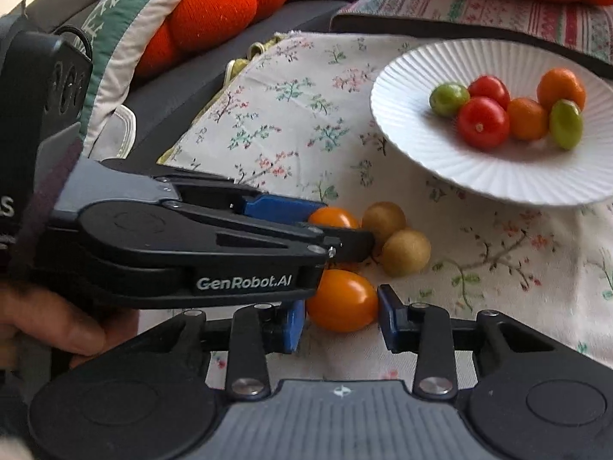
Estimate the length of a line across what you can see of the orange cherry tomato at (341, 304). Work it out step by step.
Physical size ≈ 2.7 cm
Edges: (336, 331), (349, 272)
Size in the image = √((349 − 336)² + (331 − 272)²) = 60 px
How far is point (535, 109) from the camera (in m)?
0.191
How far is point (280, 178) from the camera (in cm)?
25.4
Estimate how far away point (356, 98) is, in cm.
30.6
